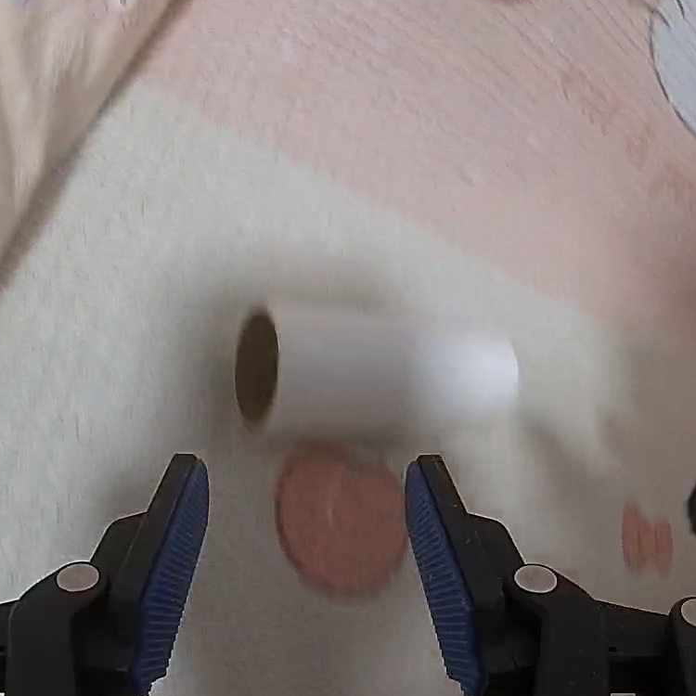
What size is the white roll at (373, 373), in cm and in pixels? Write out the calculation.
Actual size ~ 10.6 cm
Endpoints: (235, 368), (517, 379)
Size in pixels = sqrt((517 - 235)**2 + (379 - 368)**2) = 282 px
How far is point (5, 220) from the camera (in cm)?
15.7
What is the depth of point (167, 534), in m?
0.09
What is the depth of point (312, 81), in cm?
26.3
